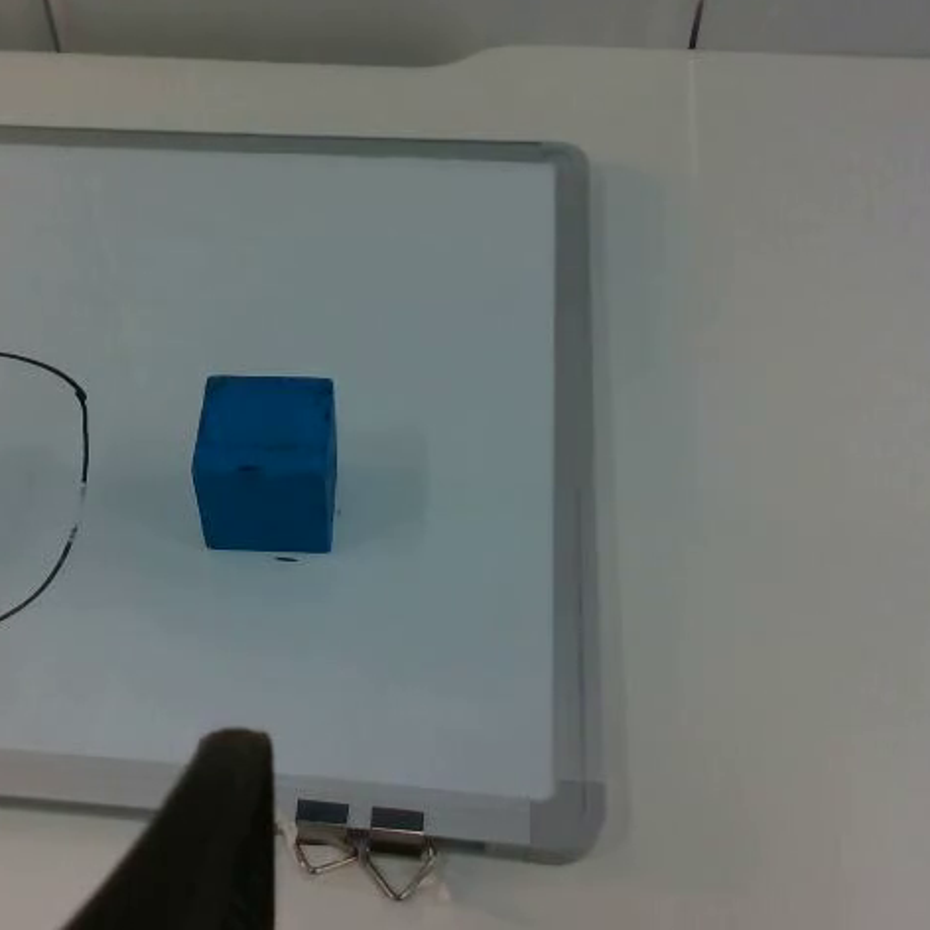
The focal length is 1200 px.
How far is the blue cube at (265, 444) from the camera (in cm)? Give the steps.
Real size ≈ 6.6 cm
Opposite edges: (265, 377), (265, 550)
Size in the image = 550 - 377 = 173 px
Distance = focal length × real size / size in the image = 1200 × 6.6 / 173 = 45.8 cm
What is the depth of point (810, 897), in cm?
37.1
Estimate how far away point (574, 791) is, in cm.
39.4
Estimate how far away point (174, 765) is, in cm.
40.9
